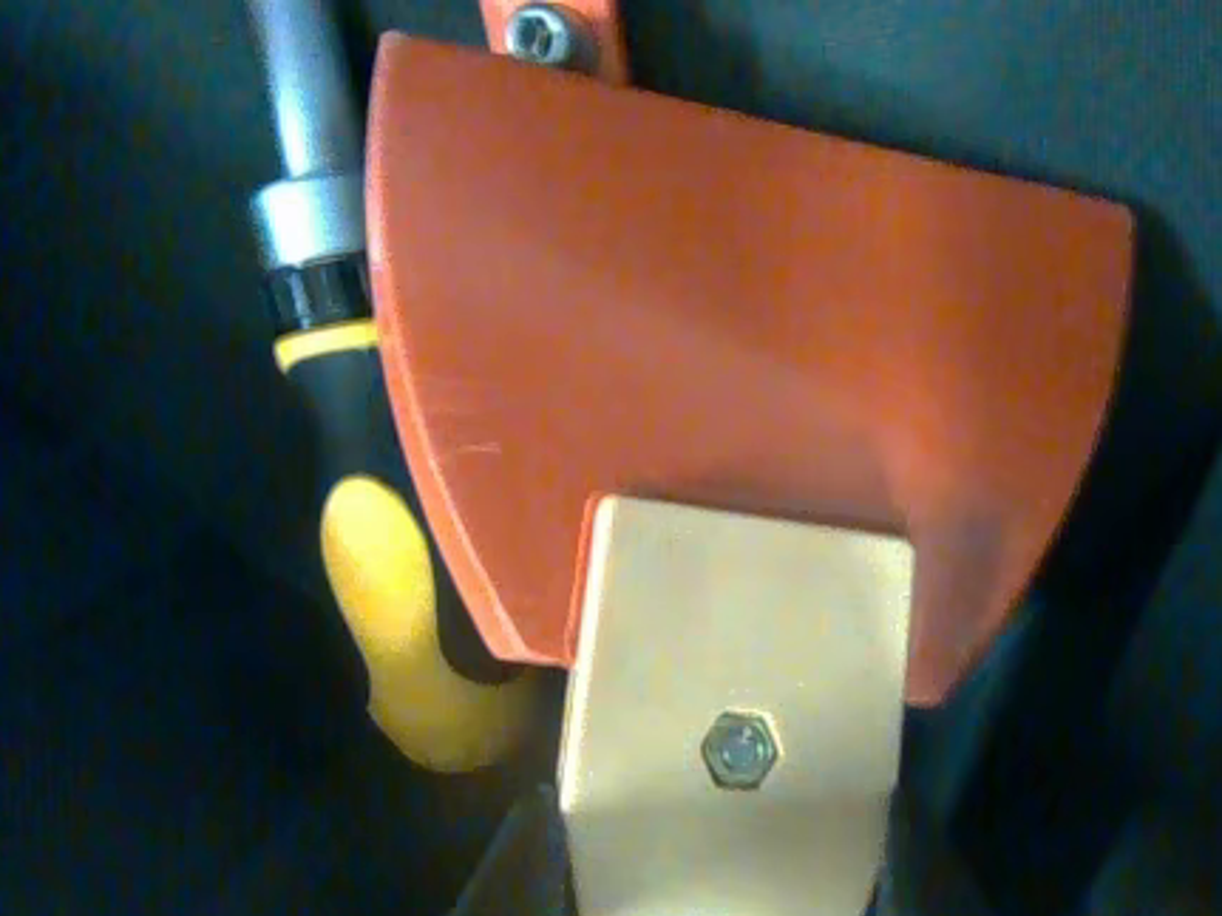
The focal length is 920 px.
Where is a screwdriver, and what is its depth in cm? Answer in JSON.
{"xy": [449, 696], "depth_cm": 12.5}
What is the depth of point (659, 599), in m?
0.086
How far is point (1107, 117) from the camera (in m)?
0.126
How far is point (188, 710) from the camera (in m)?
0.121
